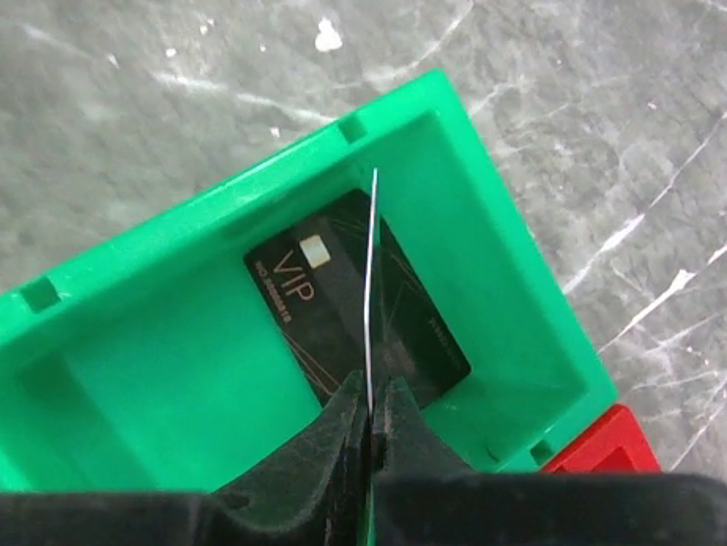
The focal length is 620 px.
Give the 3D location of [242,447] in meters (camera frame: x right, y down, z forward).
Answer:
(-0.046, 0.066, 0.234)

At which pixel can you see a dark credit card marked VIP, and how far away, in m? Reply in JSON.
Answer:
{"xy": [311, 299], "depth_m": 0.241}

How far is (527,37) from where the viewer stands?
290mm

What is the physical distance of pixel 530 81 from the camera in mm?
289

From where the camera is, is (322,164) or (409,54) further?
(409,54)

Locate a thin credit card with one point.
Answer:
(372, 275)

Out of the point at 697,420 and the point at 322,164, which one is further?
the point at 697,420

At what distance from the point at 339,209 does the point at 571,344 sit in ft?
0.34

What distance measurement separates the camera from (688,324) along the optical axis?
1.001 feet

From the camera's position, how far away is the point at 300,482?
8.7cm

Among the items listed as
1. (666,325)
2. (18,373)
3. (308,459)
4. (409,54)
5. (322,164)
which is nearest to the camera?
(308,459)

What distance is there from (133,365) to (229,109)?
0.337 ft

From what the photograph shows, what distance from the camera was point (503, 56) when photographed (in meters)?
0.28

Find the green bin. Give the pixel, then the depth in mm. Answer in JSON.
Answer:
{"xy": [122, 346], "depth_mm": 225}

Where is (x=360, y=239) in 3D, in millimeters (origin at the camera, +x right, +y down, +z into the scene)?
(-1, -13, 248)

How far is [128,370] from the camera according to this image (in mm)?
225

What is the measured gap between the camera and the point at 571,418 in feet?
0.62

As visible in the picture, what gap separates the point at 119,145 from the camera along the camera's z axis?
232mm

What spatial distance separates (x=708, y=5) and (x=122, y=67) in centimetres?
29.6

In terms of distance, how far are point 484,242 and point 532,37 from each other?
5.66 inches
